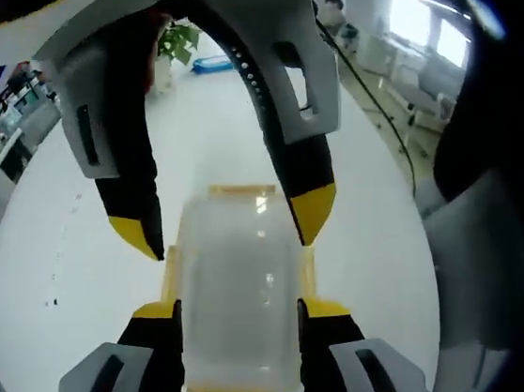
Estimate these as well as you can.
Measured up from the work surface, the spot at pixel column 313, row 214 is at 0.134m.
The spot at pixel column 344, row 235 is 0.000m above the work surface.
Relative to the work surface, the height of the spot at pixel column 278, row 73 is 0.194m.
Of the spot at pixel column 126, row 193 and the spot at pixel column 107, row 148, the spot at pixel column 107, row 148 is higher.
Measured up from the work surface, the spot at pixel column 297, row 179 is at 0.153m.
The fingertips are 0.087m off the work surface.
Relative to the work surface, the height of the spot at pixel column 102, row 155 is 0.176m.
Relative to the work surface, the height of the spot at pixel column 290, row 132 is 0.172m.
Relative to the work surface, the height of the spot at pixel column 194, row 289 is 0.000m.
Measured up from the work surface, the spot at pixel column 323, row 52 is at 0.202m.
